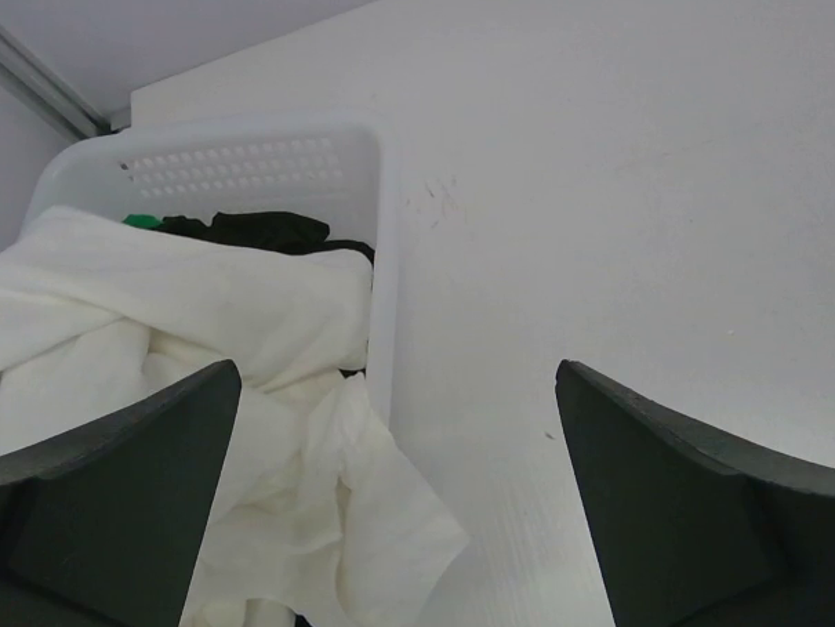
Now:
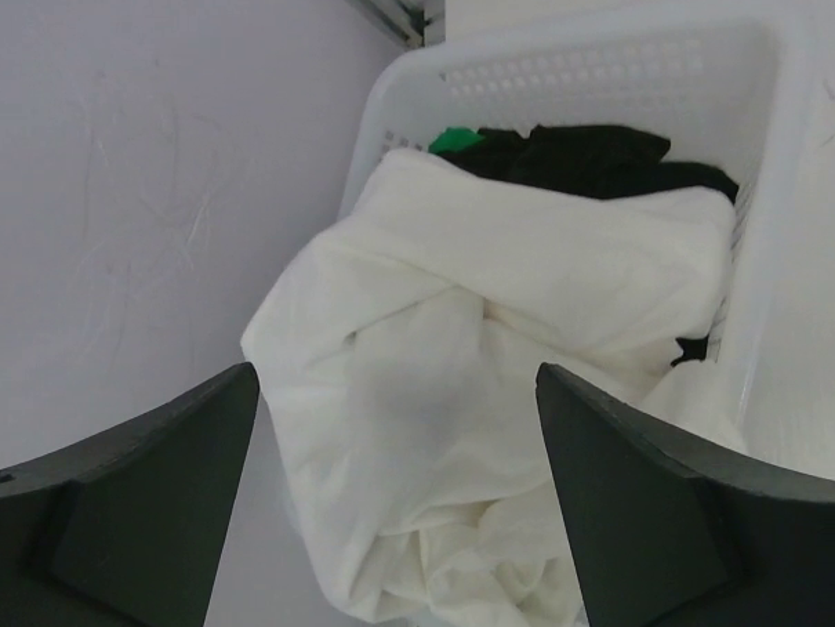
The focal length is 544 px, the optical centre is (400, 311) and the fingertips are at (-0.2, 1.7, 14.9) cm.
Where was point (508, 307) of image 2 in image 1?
[178, 337]
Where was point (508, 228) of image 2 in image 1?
[172, 268]
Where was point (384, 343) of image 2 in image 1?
[35, 380]
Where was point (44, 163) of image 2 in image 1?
out of view
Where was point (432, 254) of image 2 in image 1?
[91, 287]
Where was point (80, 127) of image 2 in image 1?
out of view
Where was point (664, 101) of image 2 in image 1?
[318, 192]
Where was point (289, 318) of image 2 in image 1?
out of view
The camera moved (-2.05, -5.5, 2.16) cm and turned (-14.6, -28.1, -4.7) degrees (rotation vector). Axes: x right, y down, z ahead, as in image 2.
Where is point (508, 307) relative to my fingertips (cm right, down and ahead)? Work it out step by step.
Match in image 1: (178, 337)
Lens distortion: small
Without the rotation = (178, 337) rotated by (14.6, 28.1, 4.7) degrees = (460, 190)
Parallax in y = 190 - 307 = -117 px
Pixels from centre = 190 - 311 = -121 px
Depth = (focal length * move down - pixels from centre * move ahead) / parallax = (544 * (-5.5) - (-121) * 2.16) / (-117) = (-2992 - (-261.36)) / (-117) = -2730.64 / (-117) = 23.3 cm
Right of the camera = (x - centre x) * depth / focal length = (508 - 400) * 23.3 / 544 = 4.6 cm
Down from the camera = (y - centre y) * depth / focal length = (307 - 311) * 23.3 / 544 = -0.2 cm
Offset = (right, down, depth) - fingertips = (4.6, -0.2, 23.3) - (-0.2, 1.7, 14.9) = (4.8, -1.9, 8.4) cm
Is that point where the fingertips would close? no
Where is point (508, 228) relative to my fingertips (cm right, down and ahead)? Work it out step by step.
Match in image 1: (172, 268)
Lens distortion: small
Without the rotation = (172, 268) rotated by (14.6, 28.1, 4.7) degrees = (458, 121)
Parallax in y = 121 - 228 = -107 px
Pixels from centre = 121 - 311 = -190 px
Depth = (focal length * move down - pixels from centre * move ahead) / parallax = (544 * (-5.5) - (-190) * 2.16) / (-107) = (-2992 - (-410.4)) / (-107) = -2581.6 / (-107) = 24.1 cm
Right of the camera = (x - centre x) * depth / focal length = (508 - 400) * 24.1 / 544 = 4.8 cm
Down from the camera = (y - centre y) * depth / focal length = (228 - 311) * 24.1 / 544 = -3.7 cm
Offset = (right, down, depth) - fingertips = (4.8, -3.7, 24.1) - (-0.2, 1.7, 14.9) = (5.0, -5.4, 9.2) cm
Is that point where the fingertips would close? no
